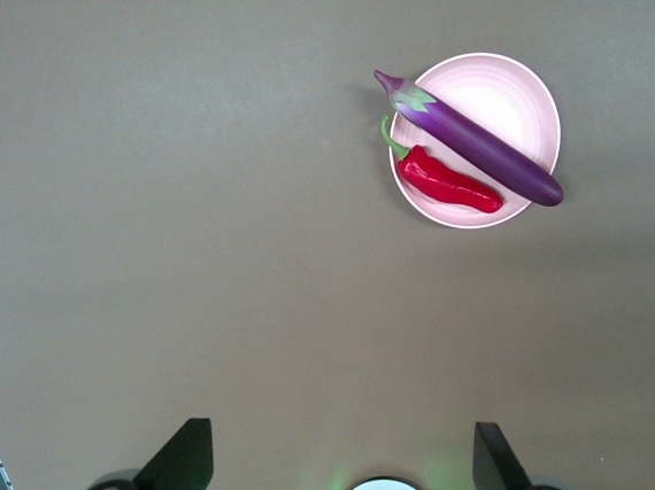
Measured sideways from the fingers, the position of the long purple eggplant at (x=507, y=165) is 16.0 cm to the right.
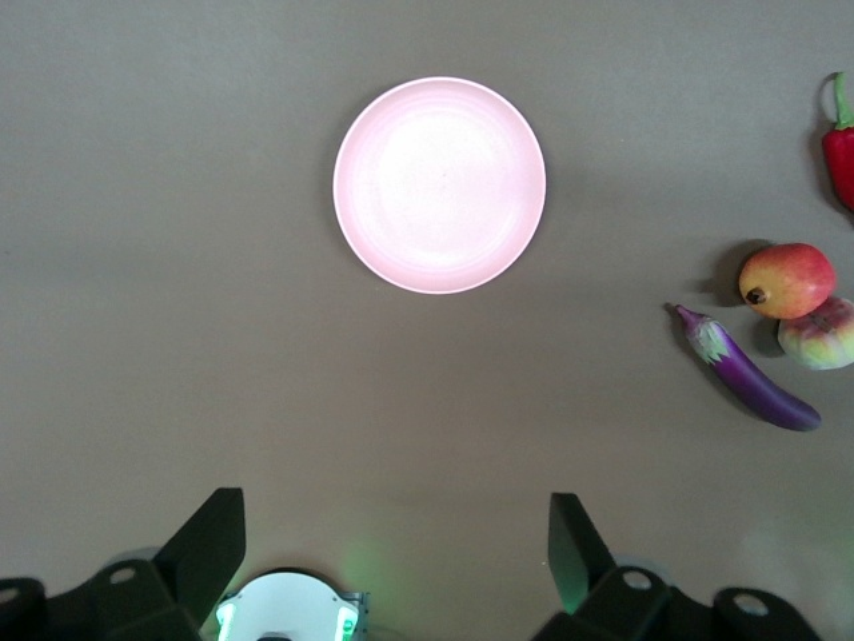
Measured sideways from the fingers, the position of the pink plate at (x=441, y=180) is 1.9 cm to the right.
